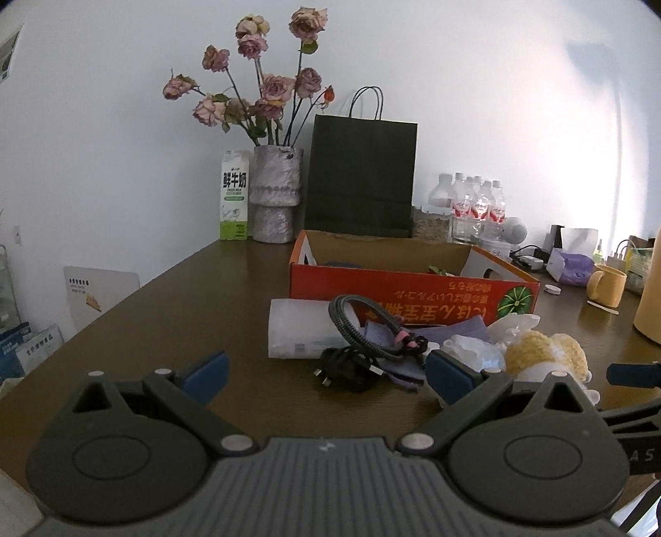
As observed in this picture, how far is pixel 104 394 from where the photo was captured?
0.226ft

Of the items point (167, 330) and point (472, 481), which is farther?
point (167, 330)

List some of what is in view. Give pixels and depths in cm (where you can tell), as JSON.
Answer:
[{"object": "coiled braided cable", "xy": [372, 326]}, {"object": "orange cardboard box", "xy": [413, 289], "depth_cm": 33.8}, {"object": "brown tabletop", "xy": [174, 314], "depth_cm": 35.2}, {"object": "black paper bag", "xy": [362, 173], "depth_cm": 70.3}, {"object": "black charger cable", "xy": [347, 368]}, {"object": "white pack", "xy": [300, 331], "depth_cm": 27.2}]

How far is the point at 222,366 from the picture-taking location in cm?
12.8

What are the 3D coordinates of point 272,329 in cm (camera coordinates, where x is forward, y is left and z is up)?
(26.6, 4.9, -4.7)

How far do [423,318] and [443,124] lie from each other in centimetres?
66.1

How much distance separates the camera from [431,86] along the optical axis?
0.720 meters

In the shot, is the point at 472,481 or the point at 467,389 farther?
the point at 467,389

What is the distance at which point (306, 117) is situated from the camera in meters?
0.738

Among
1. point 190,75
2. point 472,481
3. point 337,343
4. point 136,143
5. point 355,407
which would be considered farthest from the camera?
point 136,143

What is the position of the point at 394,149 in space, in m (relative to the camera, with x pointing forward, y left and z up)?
(0.680, -0.157, 0.303)

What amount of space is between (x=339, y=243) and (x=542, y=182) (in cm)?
74.5

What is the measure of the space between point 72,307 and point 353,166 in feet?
4.018

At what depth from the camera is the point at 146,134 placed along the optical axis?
30.49 inches

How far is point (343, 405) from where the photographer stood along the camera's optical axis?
233 millimetres

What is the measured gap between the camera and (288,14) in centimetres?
65.6

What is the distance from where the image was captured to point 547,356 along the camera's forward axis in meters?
0.202

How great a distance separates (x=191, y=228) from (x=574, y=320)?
3.219ft
